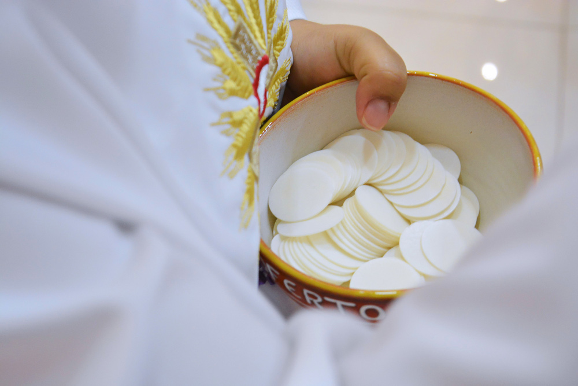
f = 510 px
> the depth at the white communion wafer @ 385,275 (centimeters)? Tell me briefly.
Depth: 22.8 centimetres.
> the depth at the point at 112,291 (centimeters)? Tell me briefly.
Depth: 13.0 centimetres.
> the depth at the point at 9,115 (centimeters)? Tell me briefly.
Depth: 12.9 centimetres.
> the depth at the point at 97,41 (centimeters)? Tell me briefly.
Depth: 14.0 centimetres.
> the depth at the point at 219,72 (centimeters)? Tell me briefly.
Depth: 16.9 centimetres.
